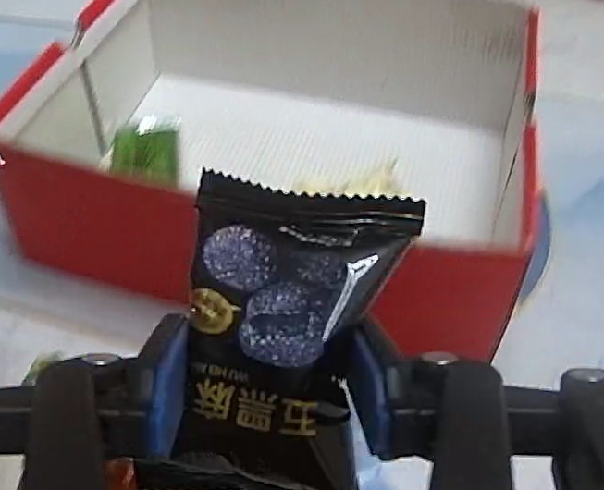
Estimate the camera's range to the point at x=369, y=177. 46.0 centimetres
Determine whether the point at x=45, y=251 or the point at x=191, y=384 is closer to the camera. The point at x=191, y=384
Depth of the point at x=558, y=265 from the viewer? 41.3 centimetres
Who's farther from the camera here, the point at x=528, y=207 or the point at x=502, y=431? The point at x=528, y=207
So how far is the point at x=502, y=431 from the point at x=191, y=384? 7.3 centimetres
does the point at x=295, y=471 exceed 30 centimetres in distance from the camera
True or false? False
